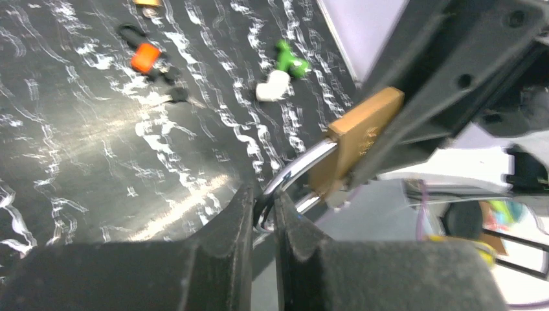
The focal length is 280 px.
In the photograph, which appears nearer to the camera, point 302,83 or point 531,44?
point 531,44

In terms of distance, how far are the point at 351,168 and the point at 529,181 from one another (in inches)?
16.45

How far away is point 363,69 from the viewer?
30.26 inches

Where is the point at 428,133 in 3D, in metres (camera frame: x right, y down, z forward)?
(0.096, -0.015, 0.167)

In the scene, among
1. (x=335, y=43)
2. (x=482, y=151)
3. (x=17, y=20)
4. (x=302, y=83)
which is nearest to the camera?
(x=17, y=20)

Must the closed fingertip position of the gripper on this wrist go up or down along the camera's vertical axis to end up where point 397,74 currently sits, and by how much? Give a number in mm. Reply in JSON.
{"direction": "up", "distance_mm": 67}

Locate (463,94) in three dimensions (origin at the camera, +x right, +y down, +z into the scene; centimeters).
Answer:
(10.0, -3.3, 14.3)

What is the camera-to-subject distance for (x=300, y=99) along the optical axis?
625mm

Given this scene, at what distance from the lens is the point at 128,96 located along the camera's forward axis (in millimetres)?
428

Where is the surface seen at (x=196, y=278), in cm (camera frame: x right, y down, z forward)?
(-0.9, 1.5, 3.4)

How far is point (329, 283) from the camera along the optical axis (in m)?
0.030

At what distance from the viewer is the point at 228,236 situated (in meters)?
0.080

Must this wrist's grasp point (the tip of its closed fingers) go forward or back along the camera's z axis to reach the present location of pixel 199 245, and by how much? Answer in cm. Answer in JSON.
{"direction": "back", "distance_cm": 11.4}

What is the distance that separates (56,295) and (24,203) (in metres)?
0.431

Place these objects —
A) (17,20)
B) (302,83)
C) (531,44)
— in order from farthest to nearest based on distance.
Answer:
1. (302,83)
2. (17,20)
3. (531,44)

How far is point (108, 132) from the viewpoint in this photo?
0.408 meters

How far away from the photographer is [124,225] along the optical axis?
1.340ft

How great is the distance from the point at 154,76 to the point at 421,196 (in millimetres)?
776

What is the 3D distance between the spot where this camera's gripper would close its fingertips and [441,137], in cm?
11.6

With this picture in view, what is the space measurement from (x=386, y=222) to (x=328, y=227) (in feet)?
0.728

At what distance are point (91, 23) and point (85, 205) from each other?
0.266m

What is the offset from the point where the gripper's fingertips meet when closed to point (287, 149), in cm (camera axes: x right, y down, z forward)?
(4.0, -3.6, 44.2)

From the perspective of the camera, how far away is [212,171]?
493mm

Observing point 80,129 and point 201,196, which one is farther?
point 201,196

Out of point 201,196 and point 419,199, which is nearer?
point 201,196

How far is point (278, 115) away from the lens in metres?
0.586

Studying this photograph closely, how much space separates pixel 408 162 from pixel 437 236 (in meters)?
0.822
